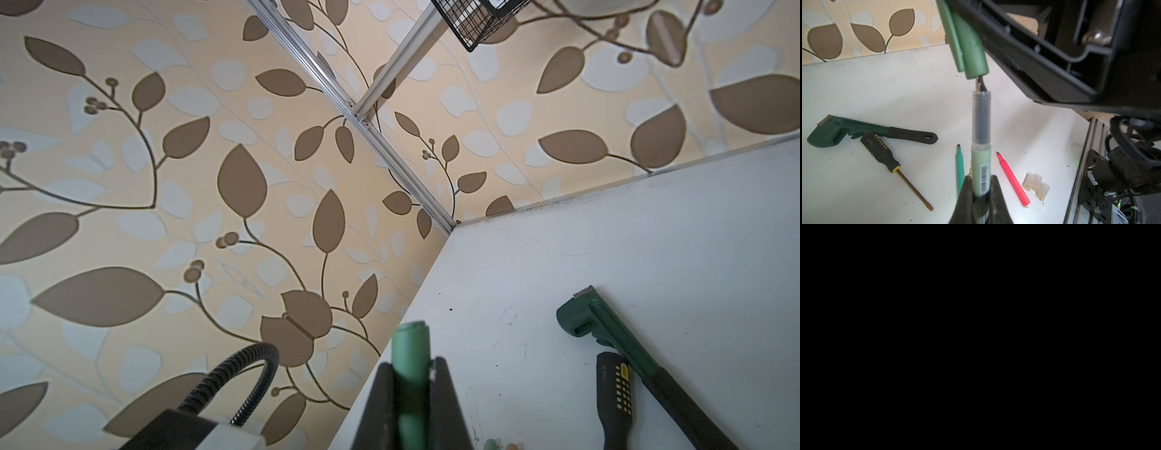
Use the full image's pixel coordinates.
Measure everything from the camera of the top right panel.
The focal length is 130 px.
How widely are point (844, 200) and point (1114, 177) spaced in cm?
53.6

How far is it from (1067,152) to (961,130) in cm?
33.2

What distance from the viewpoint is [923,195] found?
0.232 m

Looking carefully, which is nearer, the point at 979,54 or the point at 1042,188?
the point at 979,54

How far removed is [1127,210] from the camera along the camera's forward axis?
31.9cm

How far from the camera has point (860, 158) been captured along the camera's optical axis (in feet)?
0.794

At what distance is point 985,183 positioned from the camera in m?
0.074

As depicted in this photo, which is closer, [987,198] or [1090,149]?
[987,198]

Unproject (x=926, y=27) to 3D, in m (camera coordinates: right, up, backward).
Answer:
(-0.233, 0.339, -0.535)

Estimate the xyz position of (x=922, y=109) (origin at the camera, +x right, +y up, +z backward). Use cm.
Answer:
(-16.5, 0.8, -35.0)

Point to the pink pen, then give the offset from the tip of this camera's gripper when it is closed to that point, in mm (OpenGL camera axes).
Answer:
[1012,179], offset (71, -92, -188)

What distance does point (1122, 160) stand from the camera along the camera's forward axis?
26.5 centimetres

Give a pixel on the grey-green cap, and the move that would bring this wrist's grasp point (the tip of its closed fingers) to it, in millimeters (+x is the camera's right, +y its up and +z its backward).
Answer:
[973, 52], offset (-3, 77, 35)

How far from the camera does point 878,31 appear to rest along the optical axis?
0.430 metres

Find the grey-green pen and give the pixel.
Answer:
(981, 135)

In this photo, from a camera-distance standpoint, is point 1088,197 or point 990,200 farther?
point 1088,197

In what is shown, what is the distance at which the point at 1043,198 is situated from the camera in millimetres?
279

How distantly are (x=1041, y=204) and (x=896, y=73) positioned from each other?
21.00 inches

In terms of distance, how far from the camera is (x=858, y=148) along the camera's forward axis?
250 mm

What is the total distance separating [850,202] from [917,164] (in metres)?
0.105
